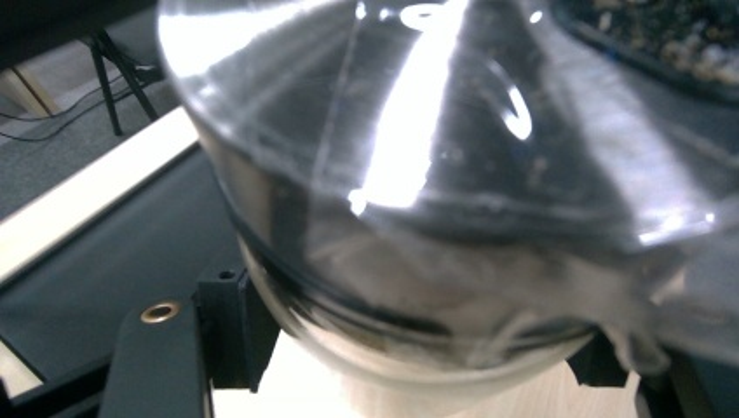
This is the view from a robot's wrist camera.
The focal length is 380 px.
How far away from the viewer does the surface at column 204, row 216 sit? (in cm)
38.1 cm
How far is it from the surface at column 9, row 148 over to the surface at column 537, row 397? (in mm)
1811 mm
